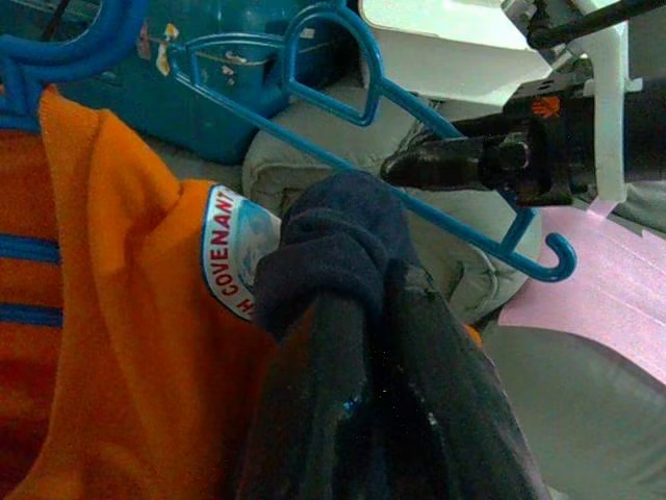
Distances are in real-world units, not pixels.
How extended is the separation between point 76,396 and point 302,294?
0.104 m

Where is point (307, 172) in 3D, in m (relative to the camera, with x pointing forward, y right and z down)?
(0.604, -0.044, -0.110)

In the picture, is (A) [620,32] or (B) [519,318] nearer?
(A) [620,32]

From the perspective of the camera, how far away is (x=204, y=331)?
143 millimetres

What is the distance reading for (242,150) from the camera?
65.8cm

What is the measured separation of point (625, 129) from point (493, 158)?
0.187 ft

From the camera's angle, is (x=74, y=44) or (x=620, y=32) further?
(x=620, y=32)

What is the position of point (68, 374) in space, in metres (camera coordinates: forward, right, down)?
(0.137, -0.088, 0.041)

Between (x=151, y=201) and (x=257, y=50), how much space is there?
1.639ft

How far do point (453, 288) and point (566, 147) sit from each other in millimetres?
411

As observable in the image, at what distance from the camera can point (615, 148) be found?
19.1cm

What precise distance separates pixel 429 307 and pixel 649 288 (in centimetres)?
75.0

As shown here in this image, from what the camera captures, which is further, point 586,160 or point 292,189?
point 292,189

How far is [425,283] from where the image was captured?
8.1 cm

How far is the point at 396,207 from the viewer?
0.121 m

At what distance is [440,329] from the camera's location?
0.219 feet

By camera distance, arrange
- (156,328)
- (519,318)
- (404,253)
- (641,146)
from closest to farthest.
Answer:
(404,253)
(156,328)
(641,146)
(519,318)

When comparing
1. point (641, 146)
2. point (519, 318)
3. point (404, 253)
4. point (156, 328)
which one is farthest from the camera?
point (519, 318)

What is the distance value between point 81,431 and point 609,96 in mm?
246

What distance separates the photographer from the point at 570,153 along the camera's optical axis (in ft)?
0.666

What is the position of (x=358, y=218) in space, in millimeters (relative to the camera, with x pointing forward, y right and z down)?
(107, 5, -8)

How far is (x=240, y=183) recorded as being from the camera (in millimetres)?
667

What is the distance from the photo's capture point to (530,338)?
21.63 inches
